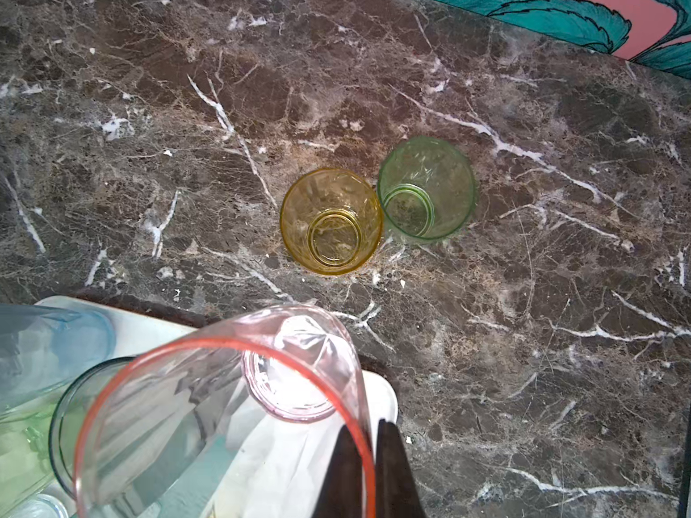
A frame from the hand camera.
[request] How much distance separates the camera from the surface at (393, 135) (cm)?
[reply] Around 35.0cm.
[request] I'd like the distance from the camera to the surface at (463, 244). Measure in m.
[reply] Around 0.338m.
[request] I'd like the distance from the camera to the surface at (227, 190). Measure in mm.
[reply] Around 343mm.
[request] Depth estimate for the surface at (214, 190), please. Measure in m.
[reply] Around 0.343m.
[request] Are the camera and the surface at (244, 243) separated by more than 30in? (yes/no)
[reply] No.
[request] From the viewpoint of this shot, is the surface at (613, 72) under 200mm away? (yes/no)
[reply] No.
